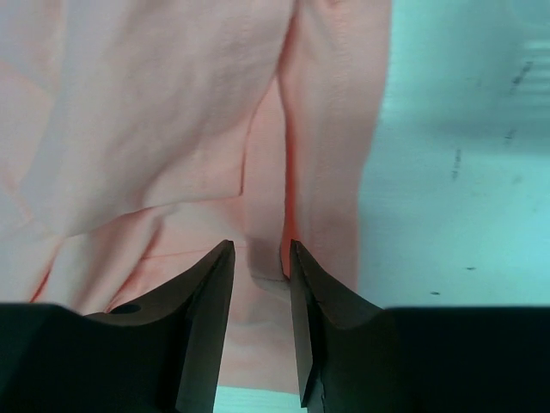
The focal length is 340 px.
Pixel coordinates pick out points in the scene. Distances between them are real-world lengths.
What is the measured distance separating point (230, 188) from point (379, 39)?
94 mm

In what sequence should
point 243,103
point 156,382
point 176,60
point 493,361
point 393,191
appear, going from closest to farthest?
point 493,361 → point 156,382 → point 176,60 → point 243,103 → point 393,191

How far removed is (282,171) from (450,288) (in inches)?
4.32

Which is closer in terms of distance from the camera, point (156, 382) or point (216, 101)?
point (156, 382)

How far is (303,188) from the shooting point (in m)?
0.165

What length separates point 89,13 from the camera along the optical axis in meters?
0.113

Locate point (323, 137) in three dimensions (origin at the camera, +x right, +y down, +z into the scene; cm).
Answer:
(2.3, -3.5, 15.7)

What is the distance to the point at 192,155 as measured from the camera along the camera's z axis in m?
0.150

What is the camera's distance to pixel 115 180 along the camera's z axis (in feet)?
0.445

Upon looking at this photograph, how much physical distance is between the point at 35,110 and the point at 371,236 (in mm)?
186

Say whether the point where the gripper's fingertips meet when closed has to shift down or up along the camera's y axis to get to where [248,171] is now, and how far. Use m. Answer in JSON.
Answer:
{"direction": "up", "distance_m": 0.035}

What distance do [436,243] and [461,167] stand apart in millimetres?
40

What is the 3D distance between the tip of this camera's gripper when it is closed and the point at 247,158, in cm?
4.3

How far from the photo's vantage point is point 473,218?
0.543ft

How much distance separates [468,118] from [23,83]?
21.8 cm

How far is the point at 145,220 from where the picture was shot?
177 mm

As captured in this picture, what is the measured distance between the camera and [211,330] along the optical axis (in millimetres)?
104

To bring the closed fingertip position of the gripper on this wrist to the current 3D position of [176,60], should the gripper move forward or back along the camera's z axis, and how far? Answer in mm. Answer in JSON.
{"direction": "back", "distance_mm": 23}

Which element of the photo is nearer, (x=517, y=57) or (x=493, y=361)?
(x=493, y=361)

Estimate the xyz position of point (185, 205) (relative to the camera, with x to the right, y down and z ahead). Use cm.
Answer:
(-4.6, -0.3, 17.3)

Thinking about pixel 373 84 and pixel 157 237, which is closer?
pixel 373 84

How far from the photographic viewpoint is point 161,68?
4.93 inches

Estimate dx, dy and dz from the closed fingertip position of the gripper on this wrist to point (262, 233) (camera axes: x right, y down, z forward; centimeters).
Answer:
(0.0, -0.6, 1.9)

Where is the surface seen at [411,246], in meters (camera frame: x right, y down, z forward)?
(0.071, 0.018, 0.174)

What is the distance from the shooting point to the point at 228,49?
131mm

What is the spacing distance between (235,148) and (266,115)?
20 millimetres

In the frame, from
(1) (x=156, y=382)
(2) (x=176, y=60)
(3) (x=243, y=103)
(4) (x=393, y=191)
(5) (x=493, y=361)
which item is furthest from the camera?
(4) (x=393, y=191)
